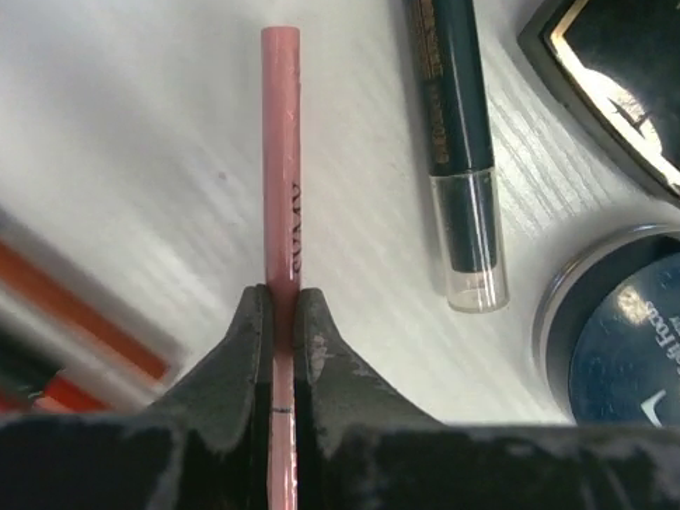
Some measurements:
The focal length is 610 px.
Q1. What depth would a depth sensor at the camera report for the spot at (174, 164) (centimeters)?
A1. 16.1 cm

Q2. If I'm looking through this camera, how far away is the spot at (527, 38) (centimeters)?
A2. 14.8 cm

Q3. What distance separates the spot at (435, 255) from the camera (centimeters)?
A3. 17.1 cm

